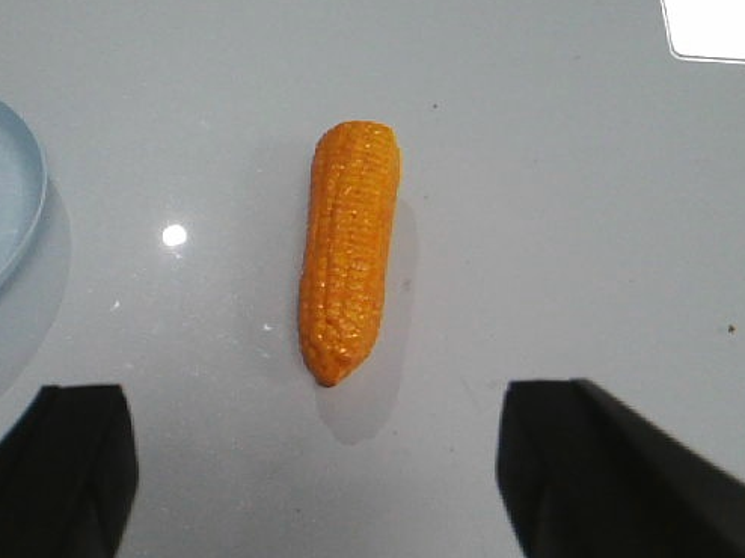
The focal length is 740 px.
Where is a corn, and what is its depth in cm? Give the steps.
Pixel: (355, 174)
Edge pixels: (334, 384), (360, 122)
Span in the image = sqrt((360 - 334)^2 + (384 - 122)^2) = 263 px
Physical span: about 12.8 cm
Depth = focal length * physical span / span in the image = 740 * 12.8 / 263 = 36.0 cm
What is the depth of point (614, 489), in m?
0.087
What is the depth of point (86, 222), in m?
0.391
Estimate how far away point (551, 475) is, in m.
0.090
